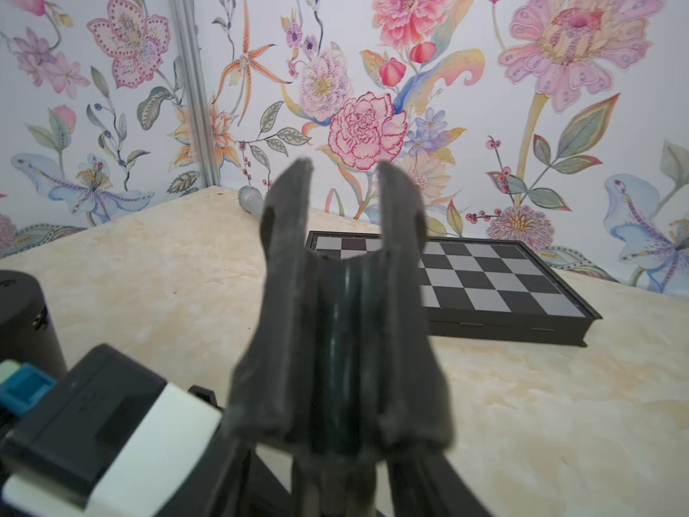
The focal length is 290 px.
Which is closer: the surface at (x=465, y=56), the silver microphone at (x=250, y=197)?
Answer:
the surface at (x=465, y=56)
Which is nearer to us in this shot, the surface at (x=230, y=299) or the surface at (x=249, y=202)?
Answer:
the surface at (x=230, y=299)
So how far away from us is the surface at (x=175, y=173) in this picture?
Answer:
0.673 m
Does the camera see the surface at (x=156, y=457) from a shorter distance than the surface at (x=181, y=82)?
Answer:
yes
Along the viewing direction, how far away is the surface at (x=198, y=235)?
Answer:
0.498 m
